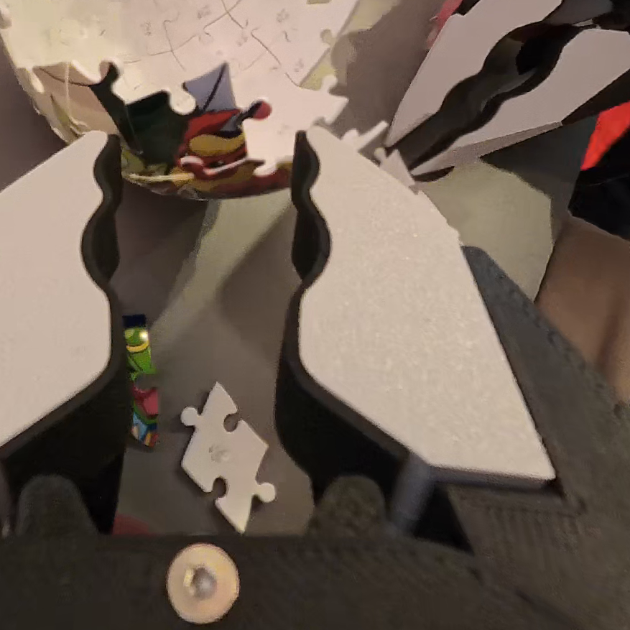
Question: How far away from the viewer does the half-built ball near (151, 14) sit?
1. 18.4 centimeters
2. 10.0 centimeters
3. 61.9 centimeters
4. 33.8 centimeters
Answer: 1. 18.4 centimeters

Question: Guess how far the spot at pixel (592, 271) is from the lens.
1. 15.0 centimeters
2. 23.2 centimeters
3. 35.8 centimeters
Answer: 3. 35.8 centimeters

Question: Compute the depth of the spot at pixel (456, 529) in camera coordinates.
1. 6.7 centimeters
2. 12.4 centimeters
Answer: 1. 6.7 centimeters

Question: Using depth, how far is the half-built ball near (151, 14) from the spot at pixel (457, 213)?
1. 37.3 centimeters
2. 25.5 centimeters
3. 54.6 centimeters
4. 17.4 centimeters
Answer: 4. 17.4 centimeters

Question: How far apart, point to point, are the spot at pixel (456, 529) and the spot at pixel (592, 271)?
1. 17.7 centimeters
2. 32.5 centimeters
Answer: 2. 32.5 centimeters

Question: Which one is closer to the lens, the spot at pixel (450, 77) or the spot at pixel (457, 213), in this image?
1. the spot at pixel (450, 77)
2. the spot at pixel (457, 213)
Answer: 1. the spot at pixel (450, 77)

